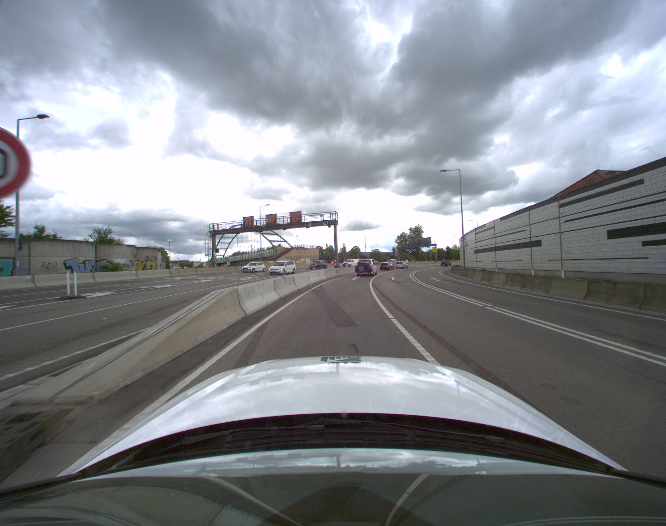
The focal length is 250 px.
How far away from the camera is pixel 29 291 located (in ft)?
49.5

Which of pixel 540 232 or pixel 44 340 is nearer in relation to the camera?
pixel 44 340

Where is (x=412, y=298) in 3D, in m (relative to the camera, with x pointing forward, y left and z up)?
(10.64, -3.21, -1.56)

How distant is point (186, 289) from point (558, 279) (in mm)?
19781

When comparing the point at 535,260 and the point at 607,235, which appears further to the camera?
the point at 535,260

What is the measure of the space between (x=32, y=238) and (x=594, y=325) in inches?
1526

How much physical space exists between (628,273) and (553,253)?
4.01 m

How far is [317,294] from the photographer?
12.1 metres

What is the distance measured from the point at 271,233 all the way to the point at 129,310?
231 ft

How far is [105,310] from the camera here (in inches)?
341

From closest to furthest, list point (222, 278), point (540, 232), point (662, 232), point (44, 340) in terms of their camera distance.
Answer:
point (44, 340) → point (662, 232) → point (540, 232) → point (222, 278)

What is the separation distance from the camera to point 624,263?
1011 cm

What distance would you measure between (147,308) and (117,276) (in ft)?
60.5

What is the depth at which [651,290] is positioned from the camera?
313 inches

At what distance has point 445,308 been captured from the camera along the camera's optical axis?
8248 millimetres

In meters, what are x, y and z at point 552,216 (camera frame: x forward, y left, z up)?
(13.82, -11.92, 2.46)

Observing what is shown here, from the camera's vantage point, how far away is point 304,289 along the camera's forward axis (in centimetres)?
1469

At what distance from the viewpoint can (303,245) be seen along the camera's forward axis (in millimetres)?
59079

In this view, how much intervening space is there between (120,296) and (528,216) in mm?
23769

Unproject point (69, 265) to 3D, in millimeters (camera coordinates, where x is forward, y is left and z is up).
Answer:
(22595, 24325, -363)

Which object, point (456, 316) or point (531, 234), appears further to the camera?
point (531, 234)

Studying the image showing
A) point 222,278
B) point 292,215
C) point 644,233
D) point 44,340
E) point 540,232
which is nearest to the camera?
point 44,340

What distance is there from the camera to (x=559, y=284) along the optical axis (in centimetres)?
1169
